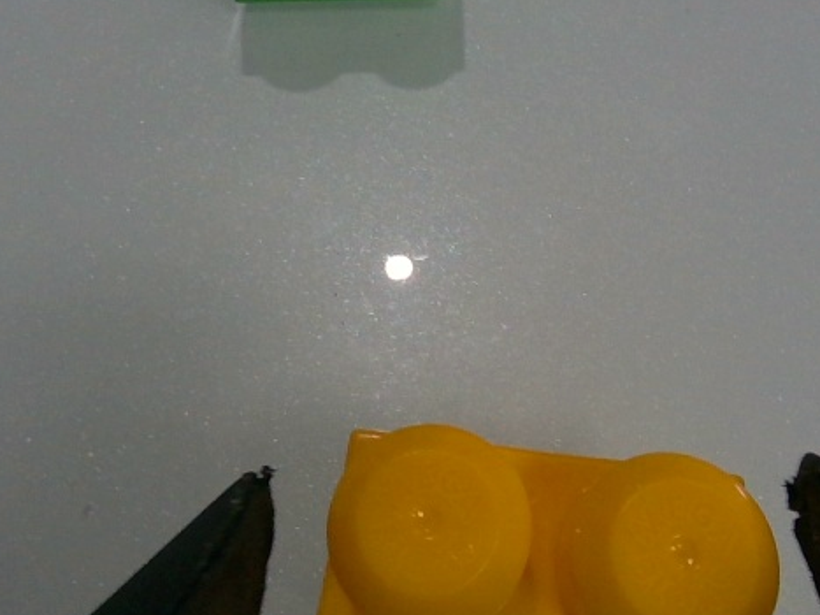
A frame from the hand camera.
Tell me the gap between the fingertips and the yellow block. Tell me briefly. 0.014 metres away.
